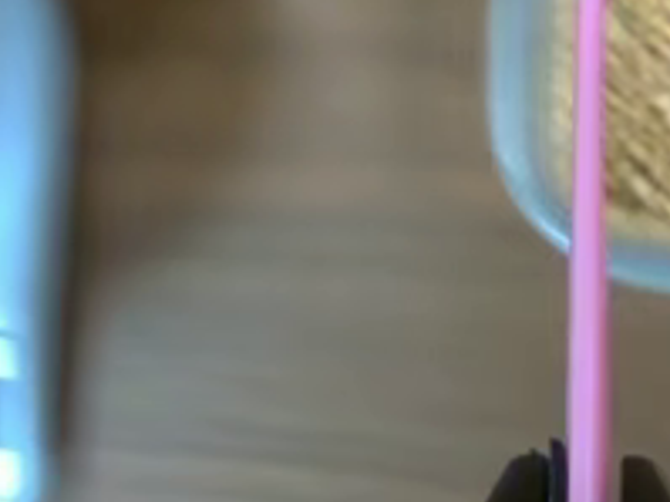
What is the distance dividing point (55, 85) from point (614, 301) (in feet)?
0.66

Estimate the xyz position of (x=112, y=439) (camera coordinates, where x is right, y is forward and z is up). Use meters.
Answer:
(-0.069, 0.393, -0.060)

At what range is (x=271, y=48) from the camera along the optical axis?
37.4cm

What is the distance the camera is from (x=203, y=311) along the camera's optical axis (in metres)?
0.38

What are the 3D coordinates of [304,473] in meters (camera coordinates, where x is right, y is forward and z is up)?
(-0.007, 0.372, -0.070)

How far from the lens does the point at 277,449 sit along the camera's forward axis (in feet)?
1.23

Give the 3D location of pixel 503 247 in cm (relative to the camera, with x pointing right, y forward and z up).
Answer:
(5.4, 35.0, 0.1)

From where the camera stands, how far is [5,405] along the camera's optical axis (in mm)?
383

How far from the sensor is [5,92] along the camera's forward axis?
37.5 centimetres

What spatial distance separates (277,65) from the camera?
0.37 m

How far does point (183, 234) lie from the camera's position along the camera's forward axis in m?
0.38

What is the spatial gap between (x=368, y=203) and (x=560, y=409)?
90mm

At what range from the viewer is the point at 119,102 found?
1.283 feet

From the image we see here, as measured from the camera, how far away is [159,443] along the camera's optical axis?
388mm

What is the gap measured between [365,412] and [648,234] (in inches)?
4.72
